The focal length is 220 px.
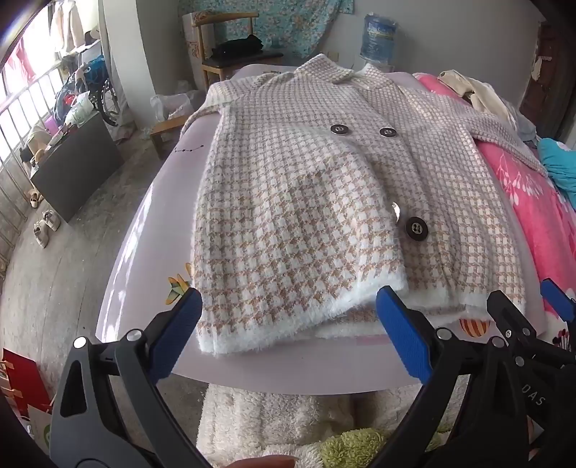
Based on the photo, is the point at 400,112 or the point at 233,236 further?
the point at 400,112

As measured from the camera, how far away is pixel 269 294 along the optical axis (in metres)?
0.169

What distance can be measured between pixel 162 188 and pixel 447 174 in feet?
1.281

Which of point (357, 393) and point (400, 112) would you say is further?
point (400, 112)

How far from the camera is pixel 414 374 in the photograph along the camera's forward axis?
2.39 inches

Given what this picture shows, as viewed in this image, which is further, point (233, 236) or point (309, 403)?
point (233, 236)

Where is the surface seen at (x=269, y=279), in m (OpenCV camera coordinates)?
(-0.017, 0.040, 0.176)

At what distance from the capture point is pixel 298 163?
0.790ft

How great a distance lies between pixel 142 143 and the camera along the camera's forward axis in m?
1.123

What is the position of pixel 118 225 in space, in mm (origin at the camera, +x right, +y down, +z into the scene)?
(-767, -18, 776)

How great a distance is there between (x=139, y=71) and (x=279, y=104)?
136.5 cm

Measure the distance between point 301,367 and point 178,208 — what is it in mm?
207

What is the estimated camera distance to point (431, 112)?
13.44 inches

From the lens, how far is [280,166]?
0.797 ft

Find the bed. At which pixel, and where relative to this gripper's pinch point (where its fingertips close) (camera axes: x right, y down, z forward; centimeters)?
(144, 259), offset (-15.5, -0.3, 6.9)

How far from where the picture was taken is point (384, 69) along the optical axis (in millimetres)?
1194

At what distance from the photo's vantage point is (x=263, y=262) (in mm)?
184

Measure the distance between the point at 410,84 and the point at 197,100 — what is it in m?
1.322

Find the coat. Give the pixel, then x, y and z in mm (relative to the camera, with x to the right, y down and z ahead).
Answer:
(306, 202), at (16, -27, 212)
